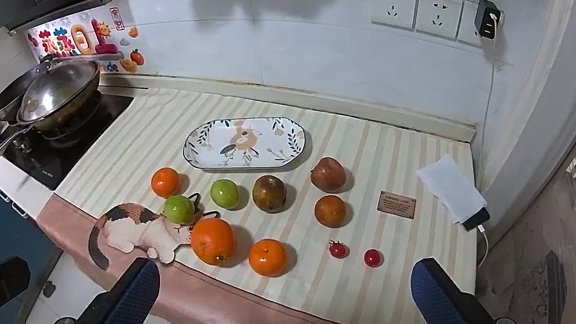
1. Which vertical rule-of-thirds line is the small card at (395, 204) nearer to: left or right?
Right
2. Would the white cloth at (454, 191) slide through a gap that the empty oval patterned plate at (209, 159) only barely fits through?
Yes
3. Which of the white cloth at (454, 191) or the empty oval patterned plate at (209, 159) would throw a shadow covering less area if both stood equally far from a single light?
The white cloth
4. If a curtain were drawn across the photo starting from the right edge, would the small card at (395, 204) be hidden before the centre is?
Yes
